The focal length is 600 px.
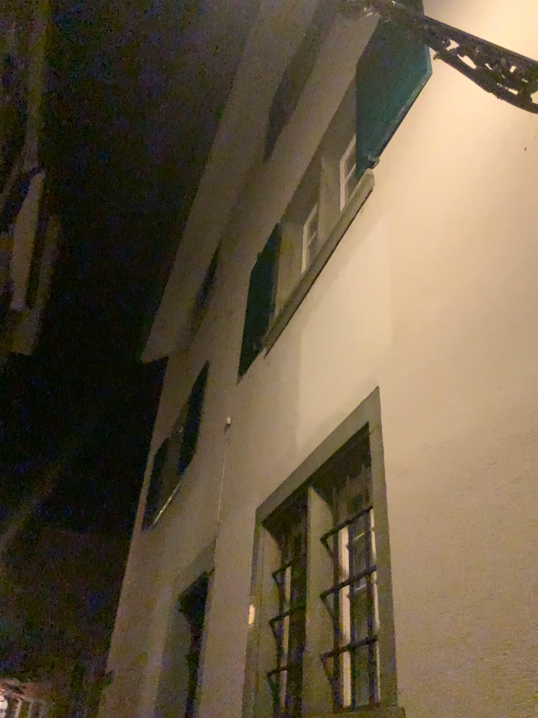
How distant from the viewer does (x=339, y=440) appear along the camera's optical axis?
10.4ft

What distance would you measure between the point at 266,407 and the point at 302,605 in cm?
171

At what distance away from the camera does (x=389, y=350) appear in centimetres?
284

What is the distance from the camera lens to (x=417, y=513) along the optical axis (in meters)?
2.26

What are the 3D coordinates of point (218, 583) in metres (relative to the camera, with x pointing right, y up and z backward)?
(-0.37, -1.76, -4.55)

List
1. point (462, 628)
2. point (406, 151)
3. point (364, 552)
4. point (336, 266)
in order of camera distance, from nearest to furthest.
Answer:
point (462, 628) < point (364, 552) < point (406, 151) < point (336, 266)

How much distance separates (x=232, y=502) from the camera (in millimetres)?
4855

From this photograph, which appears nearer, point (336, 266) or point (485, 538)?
point (485, 538)

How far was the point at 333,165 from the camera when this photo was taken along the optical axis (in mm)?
4977

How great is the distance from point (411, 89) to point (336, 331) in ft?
4.61

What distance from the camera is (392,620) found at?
2291 millimetres

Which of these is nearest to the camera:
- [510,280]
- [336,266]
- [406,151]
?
[510,280]

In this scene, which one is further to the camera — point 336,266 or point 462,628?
point 336,266

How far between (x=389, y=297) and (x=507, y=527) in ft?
4.82

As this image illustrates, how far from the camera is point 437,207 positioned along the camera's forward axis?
272 centimetres

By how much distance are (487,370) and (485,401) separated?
0.11 meters

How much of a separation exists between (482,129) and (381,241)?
90cm

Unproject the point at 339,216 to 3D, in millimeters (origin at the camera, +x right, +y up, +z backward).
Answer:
(485, 926, -4090)

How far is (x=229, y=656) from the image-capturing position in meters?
4.00

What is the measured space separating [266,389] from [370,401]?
6.39ft

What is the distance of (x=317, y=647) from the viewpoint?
298cm

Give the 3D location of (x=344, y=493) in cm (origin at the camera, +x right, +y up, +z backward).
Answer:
(40, -74, -311)

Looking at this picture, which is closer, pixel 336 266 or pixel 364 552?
pixel 364 552
